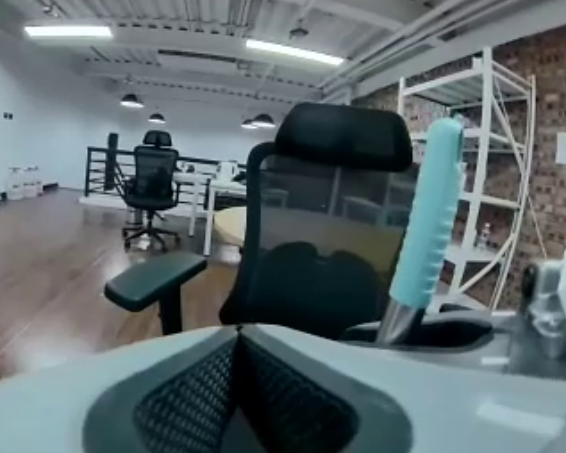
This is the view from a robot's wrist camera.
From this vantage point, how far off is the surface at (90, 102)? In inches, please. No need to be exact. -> Roughly 175 inches
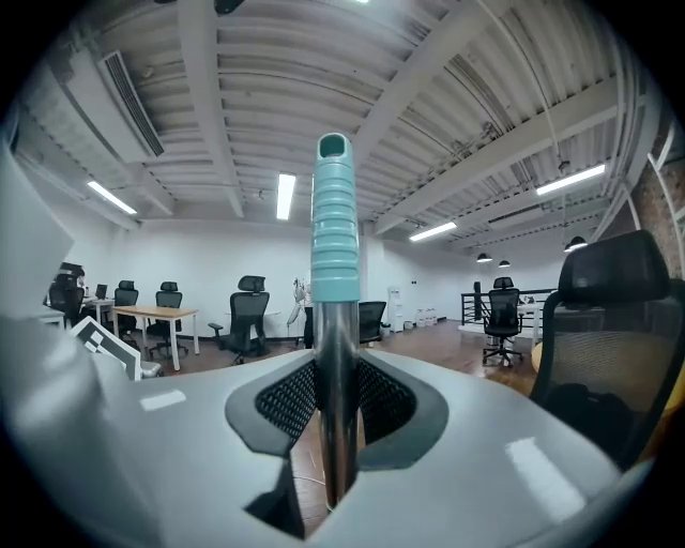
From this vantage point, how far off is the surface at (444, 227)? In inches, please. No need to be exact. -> Roughly 114 inches
